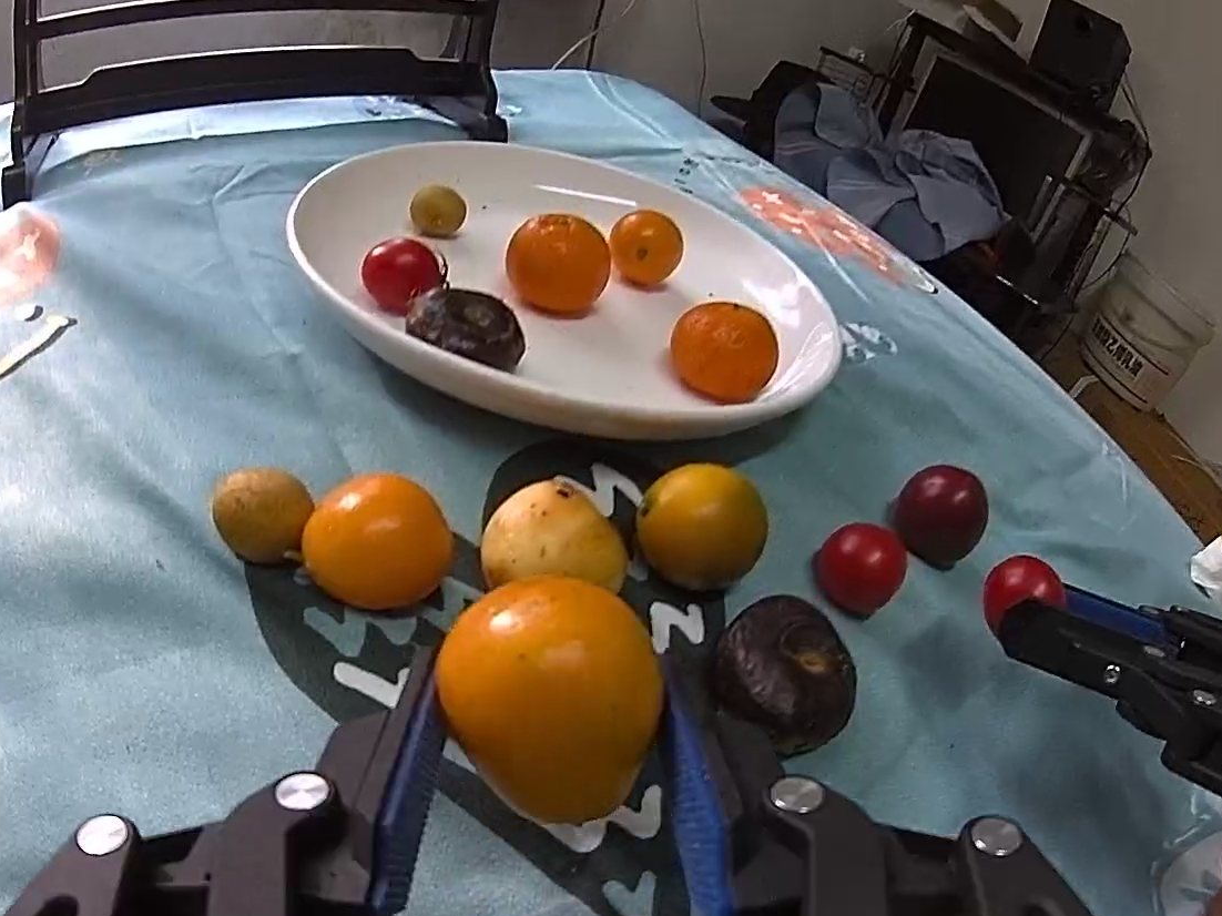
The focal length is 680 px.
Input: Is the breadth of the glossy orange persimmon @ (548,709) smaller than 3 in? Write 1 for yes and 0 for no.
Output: 1
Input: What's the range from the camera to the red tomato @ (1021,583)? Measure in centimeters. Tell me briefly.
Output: From where the picture was taken, the red tomato @ (1021,583) is about 16.4 cm away.
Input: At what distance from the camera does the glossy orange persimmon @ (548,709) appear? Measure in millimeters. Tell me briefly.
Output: From where the picture was taken, the glossy orange persimmon @ (548,709) is about 103 mm away.
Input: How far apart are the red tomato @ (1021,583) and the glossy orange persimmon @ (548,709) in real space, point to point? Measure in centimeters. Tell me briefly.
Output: The 3D distance between the red tomato @ (1021,583) and the glossy orange persimmon @ (548,709) comes to 15.2 cm.
